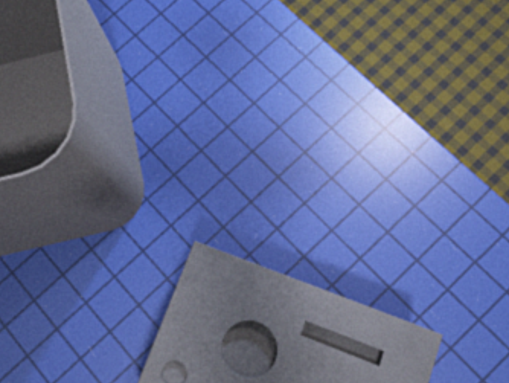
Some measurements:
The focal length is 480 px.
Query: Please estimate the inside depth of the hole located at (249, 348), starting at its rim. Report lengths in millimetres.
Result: 8 millimetres
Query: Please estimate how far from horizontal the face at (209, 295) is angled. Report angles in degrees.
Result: 0 deg
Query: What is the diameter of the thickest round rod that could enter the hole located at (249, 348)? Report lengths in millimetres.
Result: 44 millimetres
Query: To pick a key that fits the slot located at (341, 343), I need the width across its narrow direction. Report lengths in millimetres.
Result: 12 millimetres
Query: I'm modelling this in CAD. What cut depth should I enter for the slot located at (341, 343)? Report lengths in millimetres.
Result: 9 millimetres
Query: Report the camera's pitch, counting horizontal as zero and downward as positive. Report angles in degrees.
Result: 75 deg
